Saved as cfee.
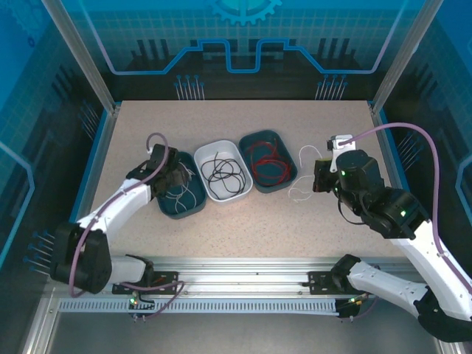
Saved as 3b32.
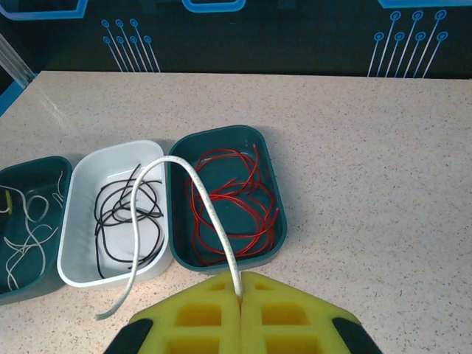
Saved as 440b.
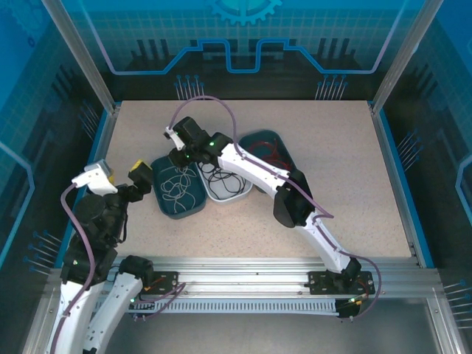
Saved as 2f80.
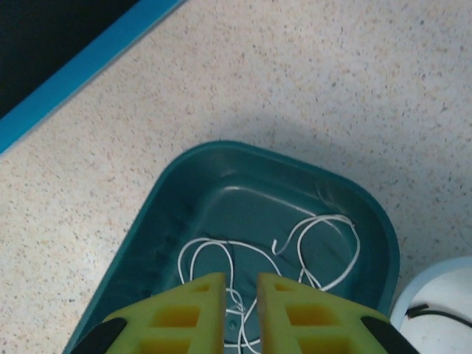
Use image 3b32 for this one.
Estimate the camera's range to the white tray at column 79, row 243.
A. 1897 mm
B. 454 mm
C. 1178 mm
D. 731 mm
B.
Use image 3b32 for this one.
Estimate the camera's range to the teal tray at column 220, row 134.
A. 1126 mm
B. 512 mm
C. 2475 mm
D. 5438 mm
B.
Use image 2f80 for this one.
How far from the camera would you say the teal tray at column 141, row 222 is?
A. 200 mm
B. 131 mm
A.
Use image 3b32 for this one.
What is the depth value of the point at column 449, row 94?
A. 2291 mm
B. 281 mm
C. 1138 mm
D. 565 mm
D.
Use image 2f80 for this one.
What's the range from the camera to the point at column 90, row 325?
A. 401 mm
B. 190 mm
B.
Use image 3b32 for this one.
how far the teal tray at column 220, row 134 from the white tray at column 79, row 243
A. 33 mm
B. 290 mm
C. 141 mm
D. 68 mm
B.
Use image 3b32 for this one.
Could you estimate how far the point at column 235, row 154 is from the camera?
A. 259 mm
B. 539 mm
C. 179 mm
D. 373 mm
B.
